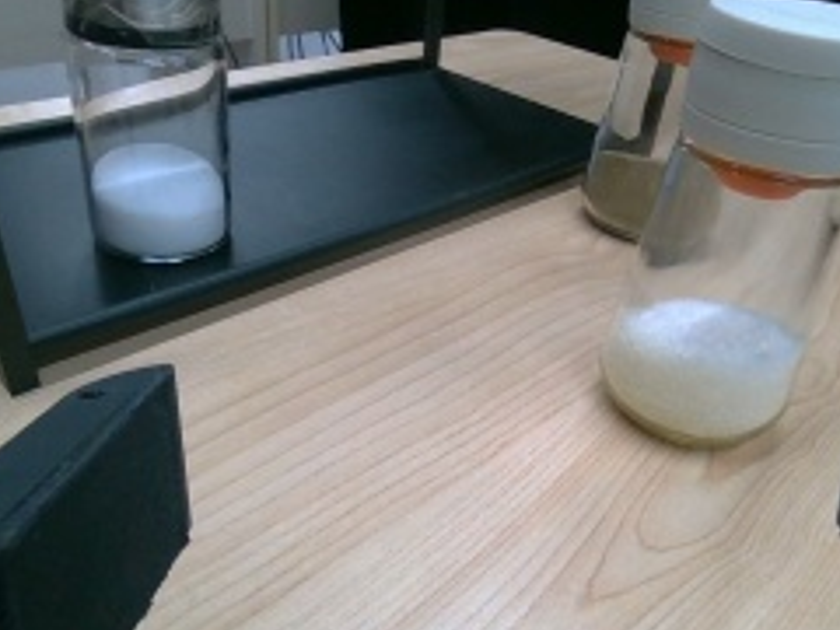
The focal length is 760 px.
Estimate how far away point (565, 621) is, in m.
0.196
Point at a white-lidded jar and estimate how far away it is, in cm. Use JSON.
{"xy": [803, 64], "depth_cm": 18.9}
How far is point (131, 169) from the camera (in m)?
0.296
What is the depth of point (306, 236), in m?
0.343
